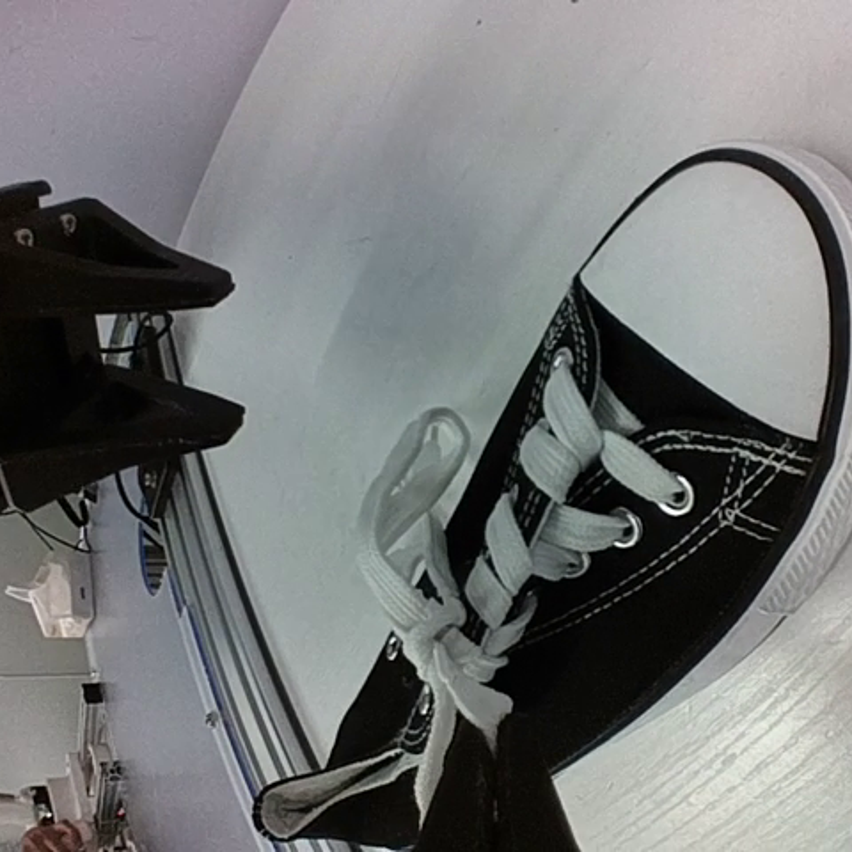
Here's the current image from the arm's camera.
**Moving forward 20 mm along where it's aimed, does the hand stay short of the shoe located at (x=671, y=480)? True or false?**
True.

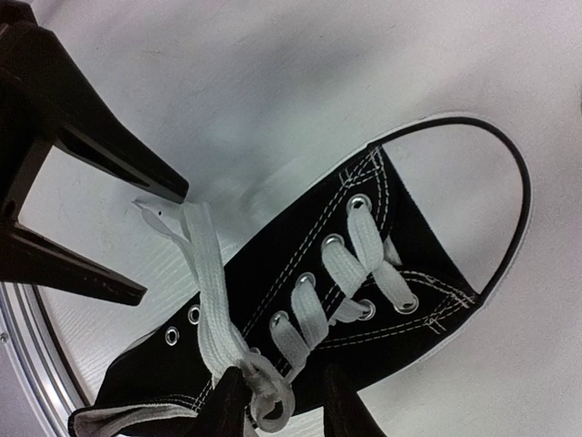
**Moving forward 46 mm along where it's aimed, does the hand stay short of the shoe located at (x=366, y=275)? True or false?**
False.

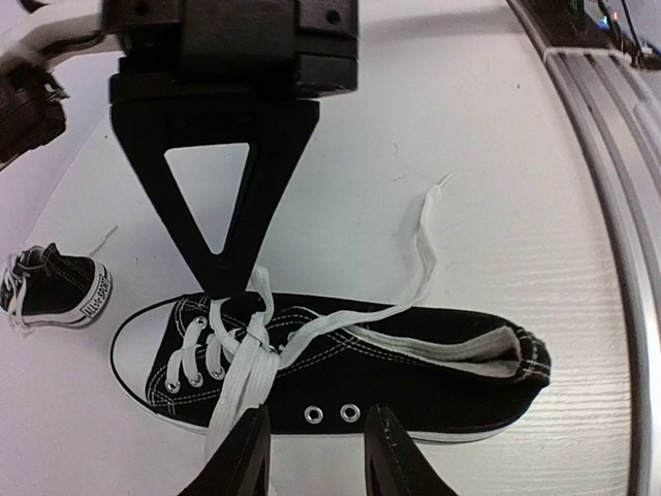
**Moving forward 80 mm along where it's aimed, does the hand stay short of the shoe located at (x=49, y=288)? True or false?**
True.

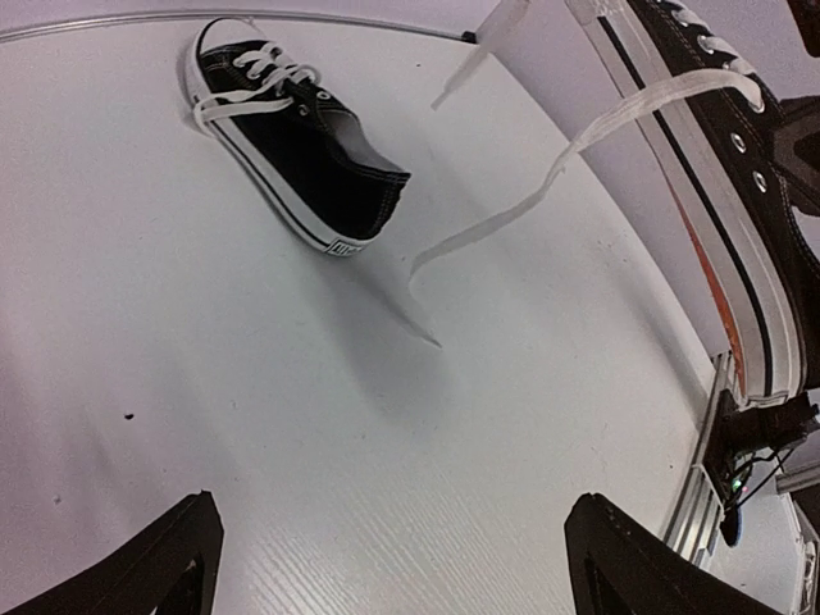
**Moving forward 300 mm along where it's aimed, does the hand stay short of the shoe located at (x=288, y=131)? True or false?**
False.

